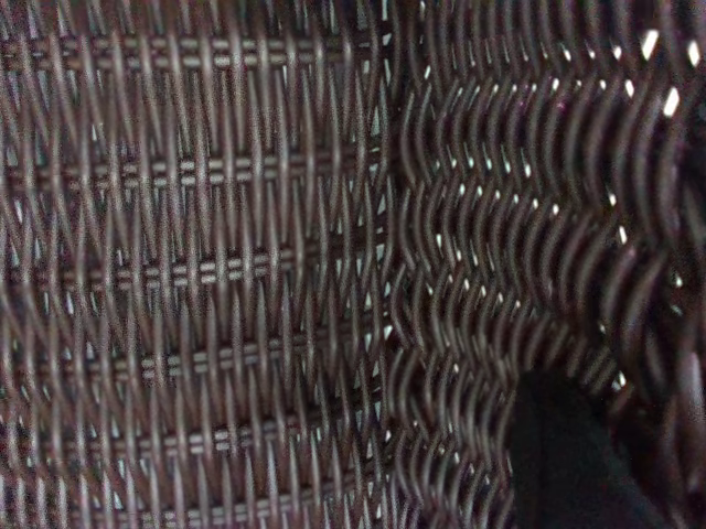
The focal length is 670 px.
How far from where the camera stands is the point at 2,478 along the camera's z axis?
0.597 feet
